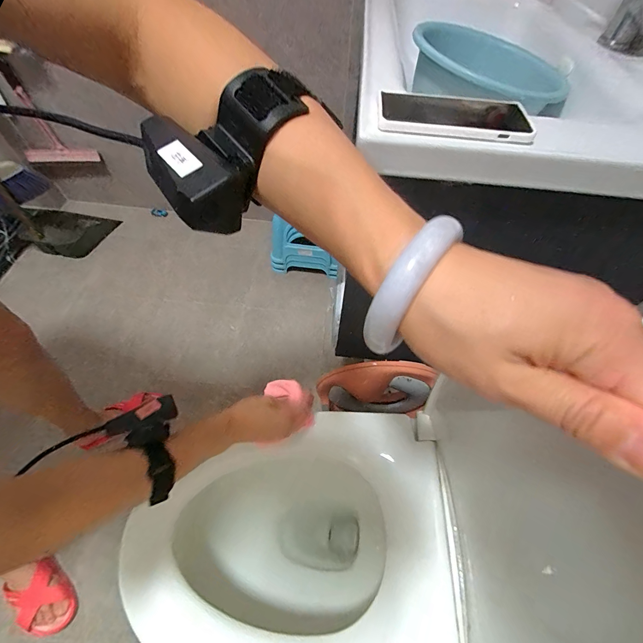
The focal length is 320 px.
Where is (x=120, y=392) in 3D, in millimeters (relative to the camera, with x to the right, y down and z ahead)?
(-603, 212, 984)

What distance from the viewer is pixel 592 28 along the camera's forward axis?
0.58 m

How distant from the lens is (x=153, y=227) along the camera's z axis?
4.240 feet

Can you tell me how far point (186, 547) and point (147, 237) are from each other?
110.5 cm

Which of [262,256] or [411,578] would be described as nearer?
[411,578]

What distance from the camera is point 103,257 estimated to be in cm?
124.1

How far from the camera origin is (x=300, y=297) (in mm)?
1159

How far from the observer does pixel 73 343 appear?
1080 mm

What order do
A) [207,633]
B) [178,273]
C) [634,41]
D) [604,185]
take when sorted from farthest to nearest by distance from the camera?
[178,273] > [634,41] > [207,633] > [604,185]

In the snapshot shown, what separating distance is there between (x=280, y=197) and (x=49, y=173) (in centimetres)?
149.0

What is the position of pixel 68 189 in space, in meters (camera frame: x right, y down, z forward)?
(-0.964, -0.507, 1.255)

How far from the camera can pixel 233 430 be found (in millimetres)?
445

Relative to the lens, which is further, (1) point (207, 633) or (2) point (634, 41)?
(2) point (634, 41)

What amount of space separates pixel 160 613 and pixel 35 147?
1.46 meters

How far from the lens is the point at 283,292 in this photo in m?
1.17

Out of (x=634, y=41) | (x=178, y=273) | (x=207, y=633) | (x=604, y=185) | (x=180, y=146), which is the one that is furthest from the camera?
(x=178, y=273)

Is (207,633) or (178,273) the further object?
(178,273)

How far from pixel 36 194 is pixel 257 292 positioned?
3.047 ft

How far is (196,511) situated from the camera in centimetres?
63.2

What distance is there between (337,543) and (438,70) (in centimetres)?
89.8

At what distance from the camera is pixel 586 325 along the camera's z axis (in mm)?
107

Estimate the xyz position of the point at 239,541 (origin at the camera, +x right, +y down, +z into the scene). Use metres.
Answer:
(-0.153, 0.414, 0.610)

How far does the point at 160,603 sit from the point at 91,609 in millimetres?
512
